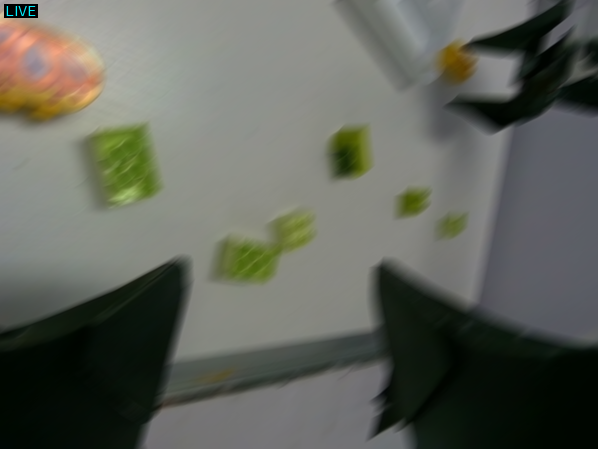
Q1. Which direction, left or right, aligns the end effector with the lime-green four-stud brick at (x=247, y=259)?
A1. left

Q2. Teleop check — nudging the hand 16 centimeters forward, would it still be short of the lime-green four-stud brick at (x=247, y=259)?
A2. no

